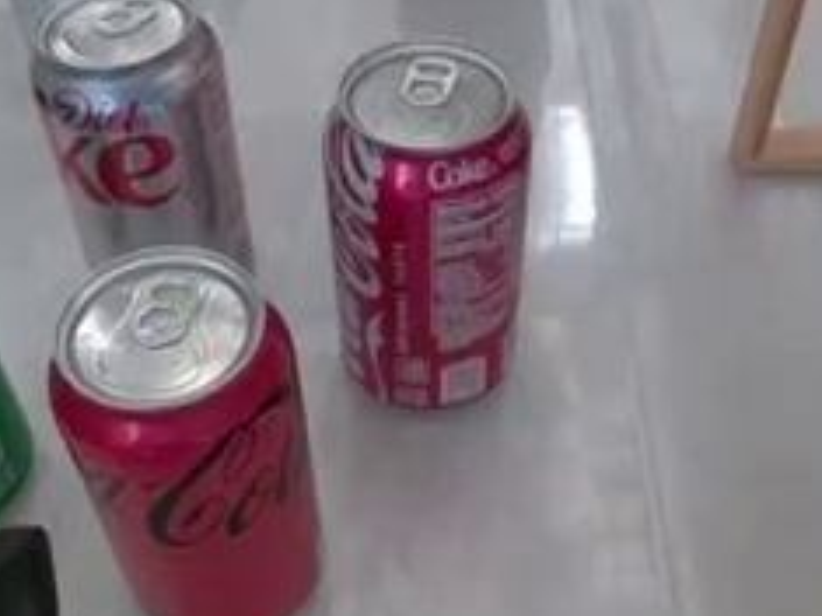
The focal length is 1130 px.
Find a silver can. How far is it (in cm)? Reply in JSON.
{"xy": [127, 61], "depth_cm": 36.4}
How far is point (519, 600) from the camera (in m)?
0.374
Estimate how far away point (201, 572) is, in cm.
32.7
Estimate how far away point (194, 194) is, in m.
0.404
